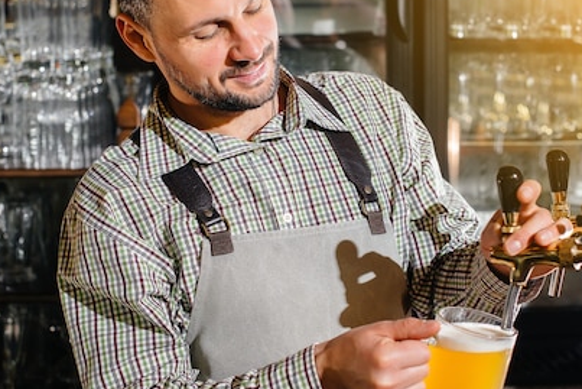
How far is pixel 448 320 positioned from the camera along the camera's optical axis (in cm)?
136

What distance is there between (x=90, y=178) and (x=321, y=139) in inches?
15.6

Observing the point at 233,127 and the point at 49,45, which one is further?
the point at 49,45

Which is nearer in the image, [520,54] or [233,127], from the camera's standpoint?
[233,127]

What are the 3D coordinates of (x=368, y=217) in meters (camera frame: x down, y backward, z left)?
(0.04, -1.71, -0.13)

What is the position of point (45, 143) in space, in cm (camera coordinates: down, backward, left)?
(-14, -287, 68)

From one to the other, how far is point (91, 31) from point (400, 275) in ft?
4.76

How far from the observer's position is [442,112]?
270cm

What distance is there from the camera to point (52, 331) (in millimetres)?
2943

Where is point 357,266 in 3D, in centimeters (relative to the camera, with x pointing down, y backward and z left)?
(12, -170, -11)

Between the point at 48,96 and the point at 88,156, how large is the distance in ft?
0.65

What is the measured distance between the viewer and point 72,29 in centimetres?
284

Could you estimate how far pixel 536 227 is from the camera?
125cm

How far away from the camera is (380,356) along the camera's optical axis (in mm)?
1248

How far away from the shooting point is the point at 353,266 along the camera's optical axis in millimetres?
1701

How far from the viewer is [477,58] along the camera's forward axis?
296 cm

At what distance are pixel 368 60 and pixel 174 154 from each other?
1254 mm

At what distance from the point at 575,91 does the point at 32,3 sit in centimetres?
155

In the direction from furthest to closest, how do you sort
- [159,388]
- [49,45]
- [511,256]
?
[49,45]
[159,388]
[511,256]

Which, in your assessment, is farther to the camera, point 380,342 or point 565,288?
point 565,288

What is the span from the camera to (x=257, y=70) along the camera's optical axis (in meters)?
1.60

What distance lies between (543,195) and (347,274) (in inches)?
56.6

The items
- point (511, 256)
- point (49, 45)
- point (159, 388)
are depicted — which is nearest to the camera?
point (511, 256)
